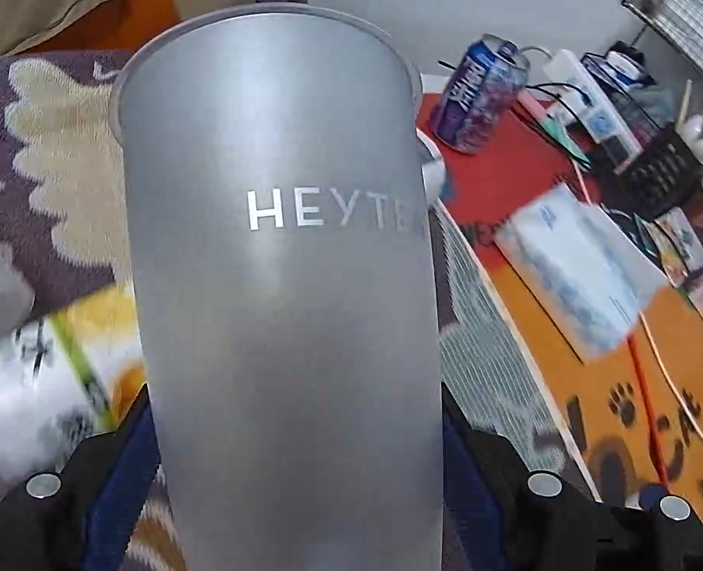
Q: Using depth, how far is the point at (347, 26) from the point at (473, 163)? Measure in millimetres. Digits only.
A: 397
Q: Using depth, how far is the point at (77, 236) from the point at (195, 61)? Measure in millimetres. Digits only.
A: 230
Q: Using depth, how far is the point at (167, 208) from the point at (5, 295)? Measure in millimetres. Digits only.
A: 165
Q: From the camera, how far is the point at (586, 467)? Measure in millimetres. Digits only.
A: 311
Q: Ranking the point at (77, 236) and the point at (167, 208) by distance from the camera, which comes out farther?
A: point at (77, 236)
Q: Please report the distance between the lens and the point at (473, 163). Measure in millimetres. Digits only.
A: 462
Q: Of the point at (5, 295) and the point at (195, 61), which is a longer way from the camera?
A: point at (5, 295)
